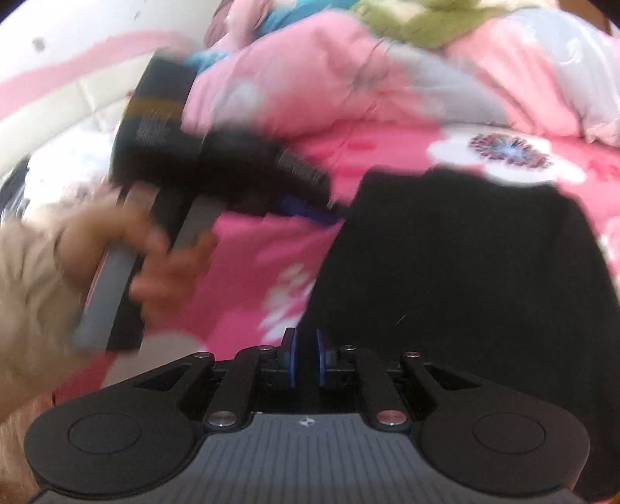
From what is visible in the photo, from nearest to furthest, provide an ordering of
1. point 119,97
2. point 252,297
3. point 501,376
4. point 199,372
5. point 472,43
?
point 199,372 → point 501,376 → point 252,297 → point 472,43 → point 119,97

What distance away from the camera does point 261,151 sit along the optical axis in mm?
147

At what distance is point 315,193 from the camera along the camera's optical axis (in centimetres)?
18.0

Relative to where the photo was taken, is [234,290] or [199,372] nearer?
[199,372]

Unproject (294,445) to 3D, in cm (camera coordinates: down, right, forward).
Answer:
(3.3, -0.2, 4.7)

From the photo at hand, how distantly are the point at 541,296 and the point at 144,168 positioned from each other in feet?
0.85

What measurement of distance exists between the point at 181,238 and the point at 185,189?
0.03 meters

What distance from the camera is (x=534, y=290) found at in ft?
0.51

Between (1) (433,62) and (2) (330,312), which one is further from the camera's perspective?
(1) (433,62)

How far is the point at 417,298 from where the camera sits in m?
0.17

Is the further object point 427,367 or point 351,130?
point 351,130

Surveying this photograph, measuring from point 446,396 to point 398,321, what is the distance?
0.10 meters

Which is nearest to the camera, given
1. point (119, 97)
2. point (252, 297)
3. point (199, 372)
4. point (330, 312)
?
point (199, 372)

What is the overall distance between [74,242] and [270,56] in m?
0.40

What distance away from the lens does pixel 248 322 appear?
20.5 centimetres

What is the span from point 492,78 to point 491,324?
0.41 metres

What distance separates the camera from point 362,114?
17.34 inches

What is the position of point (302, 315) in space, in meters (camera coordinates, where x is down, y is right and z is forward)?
(0.032, -0.003, 0.195)

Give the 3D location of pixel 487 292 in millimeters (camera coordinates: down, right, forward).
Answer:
(16, 118, 165)

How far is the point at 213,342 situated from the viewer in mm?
196

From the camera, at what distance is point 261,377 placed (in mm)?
87

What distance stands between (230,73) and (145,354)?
438mm

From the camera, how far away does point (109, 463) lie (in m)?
0.04
